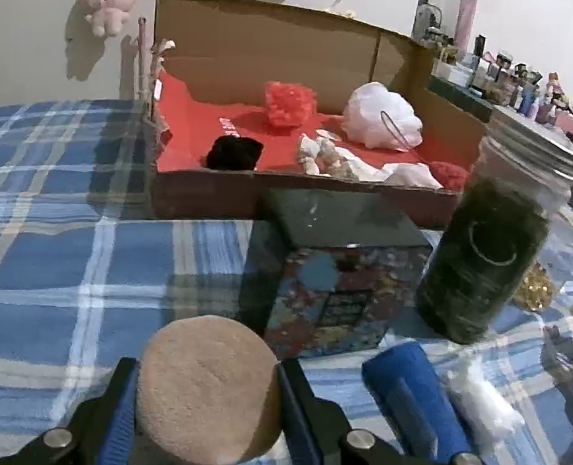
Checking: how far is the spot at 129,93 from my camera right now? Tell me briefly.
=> About 118.7 centimetres.
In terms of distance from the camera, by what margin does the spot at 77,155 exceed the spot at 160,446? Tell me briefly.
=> I'd say 19.8 centimetres.
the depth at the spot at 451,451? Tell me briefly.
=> About 13.1 centimetres from the camera.
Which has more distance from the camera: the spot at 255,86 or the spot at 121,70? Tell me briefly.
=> Looks like the spot at 121,70.
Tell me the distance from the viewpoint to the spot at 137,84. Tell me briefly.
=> It's 116.7 centimetres away.
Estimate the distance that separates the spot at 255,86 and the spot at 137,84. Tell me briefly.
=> Best guess: 91.5 centimetres.
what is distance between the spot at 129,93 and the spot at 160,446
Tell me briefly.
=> Roughly 133.3 centimetres.
